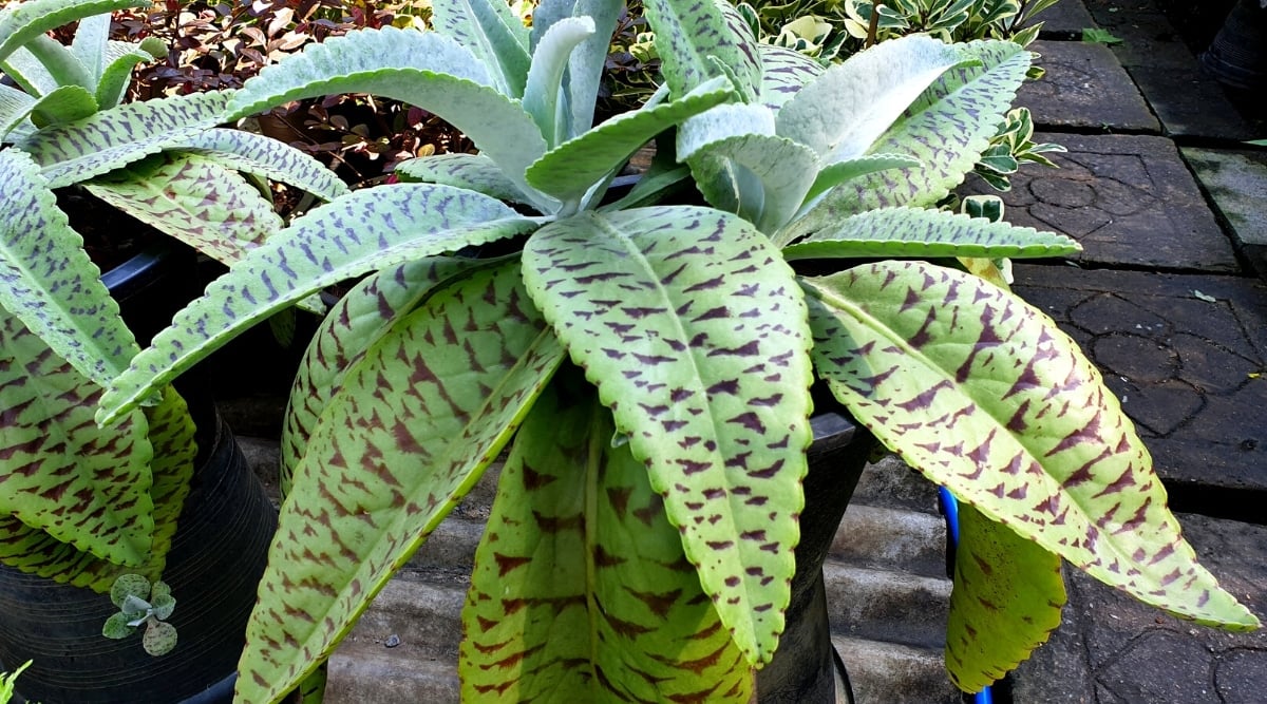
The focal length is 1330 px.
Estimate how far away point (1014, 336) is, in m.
0.733
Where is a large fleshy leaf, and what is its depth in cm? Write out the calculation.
Pixel: (695, 382)
Opposite edges: (626, 211), (781, 629)
Size in the image = √((781 - 626)² + (629 - 211)²) = 446 px
Physical size ≈ 21.9 cm
Depth = focal length × physical size / size in the image = 1330 × 21.9 / 446 = 65.3 cm
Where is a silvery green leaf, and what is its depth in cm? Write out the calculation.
Pixel: (315, 267)
Opposite edges: (101, 397), (493, 198)
Size in the image = √((493 - 101)² + (397 - 198)²) = 440 px
Physical size ≈ 23.3 cm
Depth = focal length × physical size / size in the image = 1330 × 23.3 / 440 = 70.4 cm
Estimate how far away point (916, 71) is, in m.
0.803
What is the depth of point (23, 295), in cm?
79.2
